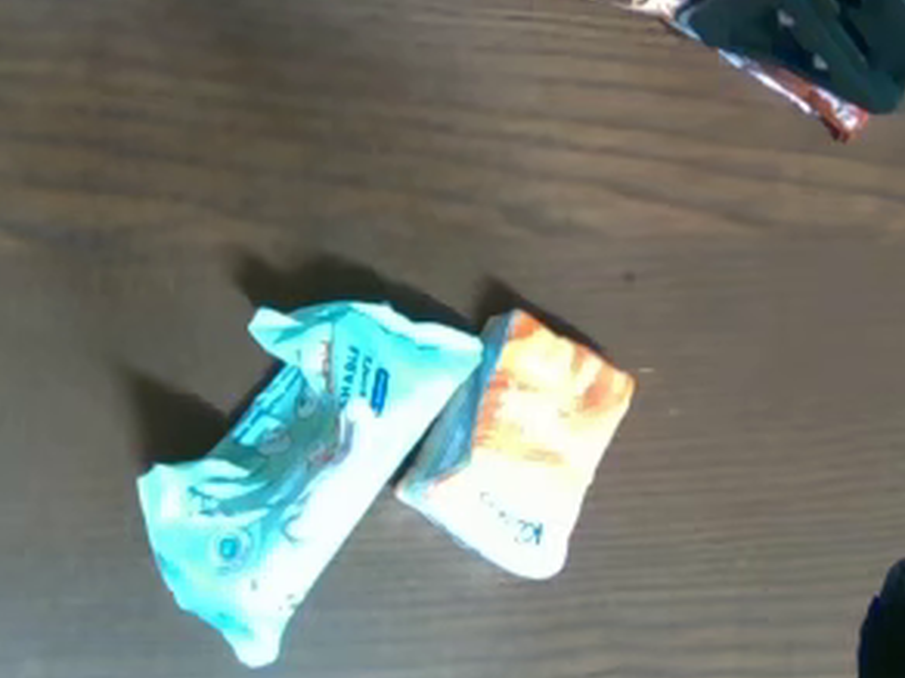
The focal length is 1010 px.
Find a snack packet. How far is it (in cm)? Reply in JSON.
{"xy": [252, 509], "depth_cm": 29.6}
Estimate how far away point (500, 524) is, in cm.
31.7
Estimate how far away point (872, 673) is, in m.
0.096
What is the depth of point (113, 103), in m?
0.357
